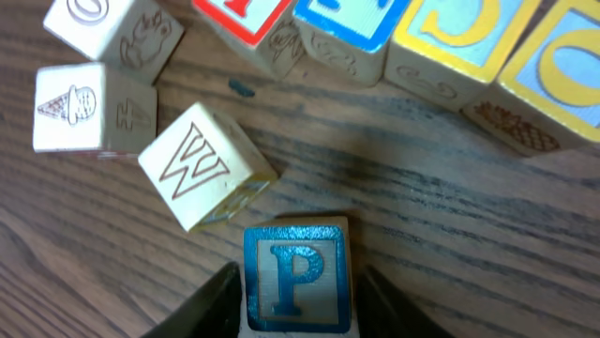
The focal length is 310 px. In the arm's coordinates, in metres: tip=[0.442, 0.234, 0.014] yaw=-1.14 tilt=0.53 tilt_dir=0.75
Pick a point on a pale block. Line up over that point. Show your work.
Pale block: at (207, 168)
Going straight down, the gripper lands at: (296, 279)
Error right in the picture: about -0.027 m
Error up in the picture: about 0.034 m
Picture right, in the arm's axes = (cos(yaw), sin(yaw)) = (cos(-1.14), sin(-1.14)) = (0.418, -0.909)
Picture up, in the arm's axes = (-sin(yaw), cos(yaw)) = (0.909, 0.418)
Move = error right * picture right + error up * picture up = -0.027 * (0.418, -0.909) + 0.034 * (0.909, 0.418) = (0.020, 0.039) m
Goal = tip + move = (0.442, 0.234) + (0.020, 0.039) = (0.462, 0.273) m
Length of the move = sqrt(0.020^2 + 0.039^2) = 0.044 m
Lined up to begin with (within 0.02 m)? 0.044 >= 0.02, so no
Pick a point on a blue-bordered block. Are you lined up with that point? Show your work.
Blue-bordered block: at (296, 253)
Going straight down, the gripper lands at: (296, 279)
Error right in the picture: about 0.001 m
Error up in the picture: about 0.009 m
Picture right, in the arm's axes = (cos(yaw), sin(yaw)) = (cos(-1.14), sin(-1.14)) = (0.418, -0.909)
Picture up, in the arm's axes = (-sin(yaw), cos(yaw)) = (0.909, 0.418)
Move = error right * picture right + error up * picture up = 0.001 * (0.418, -0.909) + 0.009 * (0.909, 0.418) = (0.009, 0.003) m
Goal = tip + move = (0.442, 0.234) + (0.009, 0.003) = (0.451, 0.237) m
Length of the move = sqrt(0.009^2 + 0.003^2) = 0.009 m
Lined up (within 0.02 m)? 0.009 < 0.02, so yes
